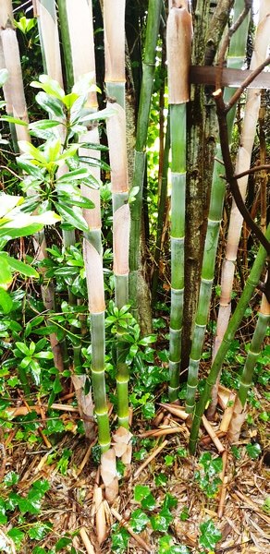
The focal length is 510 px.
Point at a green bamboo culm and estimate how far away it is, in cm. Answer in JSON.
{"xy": [122, 302], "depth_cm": 173.3}
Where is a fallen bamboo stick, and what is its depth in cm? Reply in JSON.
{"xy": [222, 497], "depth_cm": 200.9}
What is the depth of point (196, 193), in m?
2.021
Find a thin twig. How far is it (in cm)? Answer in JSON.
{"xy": [149, 459], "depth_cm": 209.3}
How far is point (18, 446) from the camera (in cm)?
212.6
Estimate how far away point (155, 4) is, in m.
1.662
